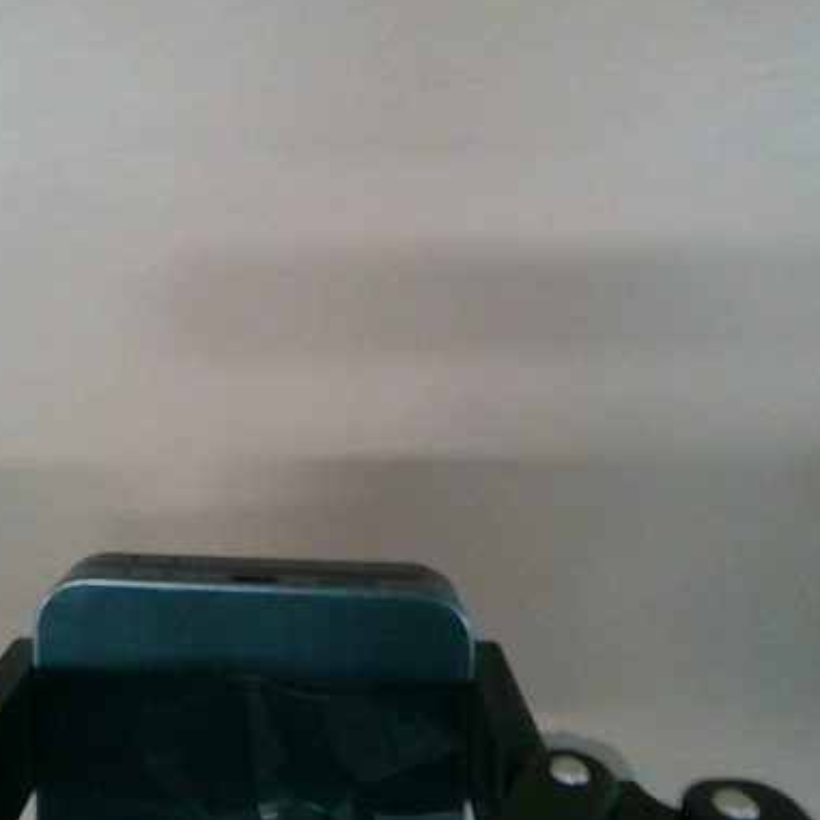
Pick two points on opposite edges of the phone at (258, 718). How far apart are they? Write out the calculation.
Real size ≈ 7.1 cm
Edges: (39, 718), (465, 718)
Size in the image = 465 - 39 = 426 px
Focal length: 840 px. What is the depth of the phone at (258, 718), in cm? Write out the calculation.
Distance = focal length * real size / size in the image = 840 * 7.1 / 426 = 14.0 cm
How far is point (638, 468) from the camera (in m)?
0.264
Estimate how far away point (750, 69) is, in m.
0.242
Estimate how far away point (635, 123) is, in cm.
24.4
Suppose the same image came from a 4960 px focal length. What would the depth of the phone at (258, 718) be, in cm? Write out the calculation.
Distance = focal length * real size / size in the image = 4960 * 7.1 / 426 = 82.7 cm
